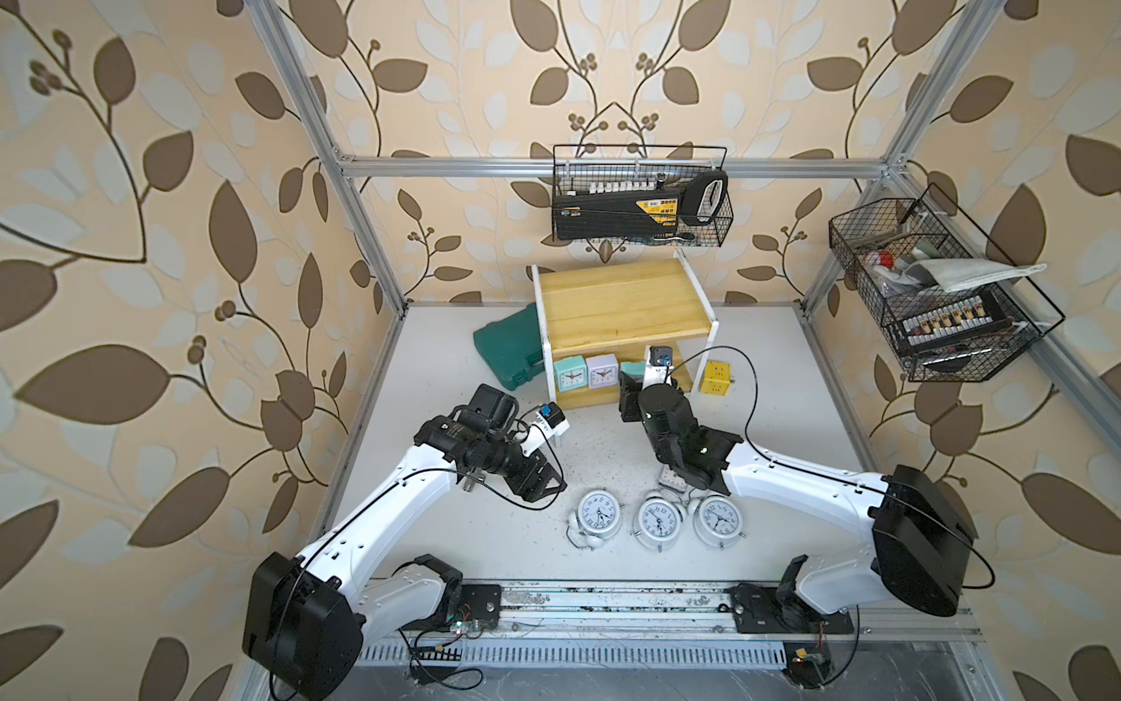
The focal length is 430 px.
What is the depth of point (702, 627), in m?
0.742
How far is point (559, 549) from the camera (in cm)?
82.6
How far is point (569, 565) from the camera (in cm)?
80.9
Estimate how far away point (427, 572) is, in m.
0.647
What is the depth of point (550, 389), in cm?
77.3
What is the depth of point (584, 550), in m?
0.801
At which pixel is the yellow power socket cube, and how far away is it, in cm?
(717, 379), 100.2 cm
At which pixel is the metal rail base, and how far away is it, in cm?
(650, 624), 74.4 cm
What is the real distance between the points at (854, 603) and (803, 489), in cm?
20.1
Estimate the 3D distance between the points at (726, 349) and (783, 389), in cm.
48.4
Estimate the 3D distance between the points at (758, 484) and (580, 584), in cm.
41.7
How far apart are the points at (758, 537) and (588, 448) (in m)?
0.374
